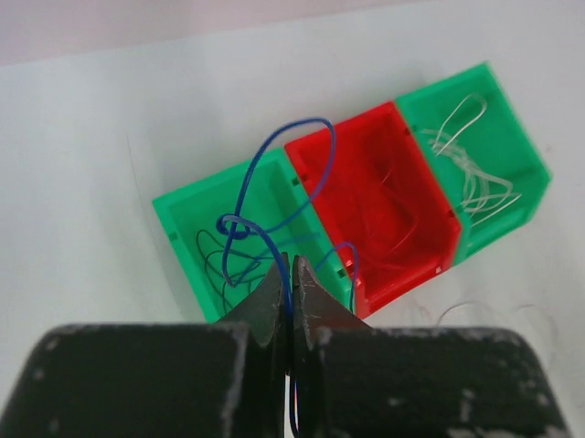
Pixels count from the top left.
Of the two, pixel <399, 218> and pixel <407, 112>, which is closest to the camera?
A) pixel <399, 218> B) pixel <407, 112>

B

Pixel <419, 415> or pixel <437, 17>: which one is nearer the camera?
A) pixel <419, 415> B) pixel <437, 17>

A

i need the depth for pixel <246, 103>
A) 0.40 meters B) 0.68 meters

A

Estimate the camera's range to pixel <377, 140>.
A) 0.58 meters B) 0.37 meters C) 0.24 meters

B

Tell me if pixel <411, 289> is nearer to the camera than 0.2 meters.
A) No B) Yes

A

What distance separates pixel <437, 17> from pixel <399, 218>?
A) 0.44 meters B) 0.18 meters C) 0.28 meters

C

